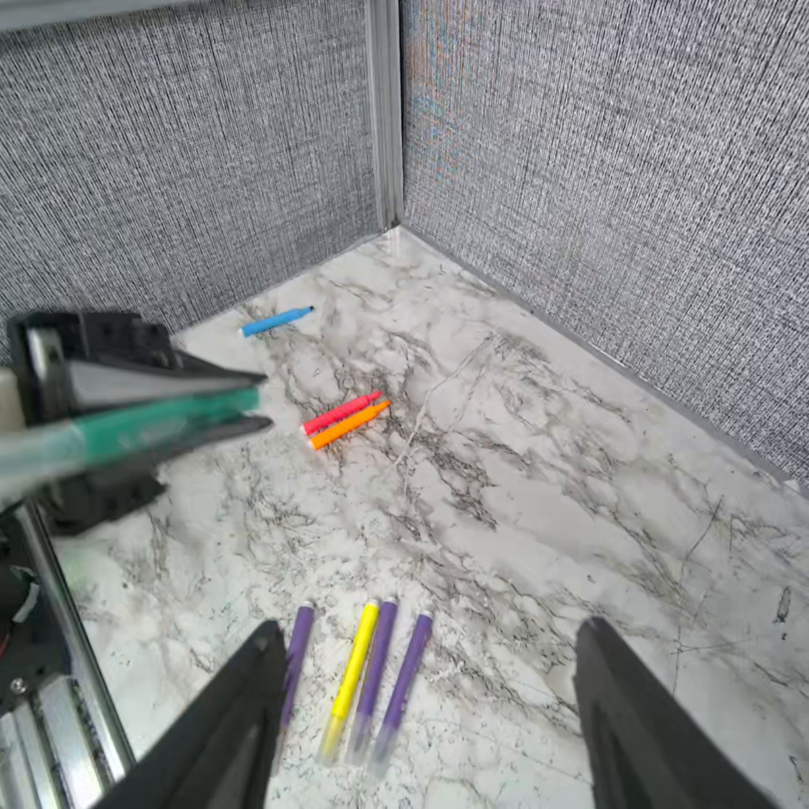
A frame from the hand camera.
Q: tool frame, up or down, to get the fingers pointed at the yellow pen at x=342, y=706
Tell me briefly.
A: Move down.
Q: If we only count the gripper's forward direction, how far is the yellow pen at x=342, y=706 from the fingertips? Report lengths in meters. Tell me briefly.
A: Looks like 0.188 metres.
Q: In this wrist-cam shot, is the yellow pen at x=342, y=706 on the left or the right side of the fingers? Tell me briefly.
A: My answer: left.
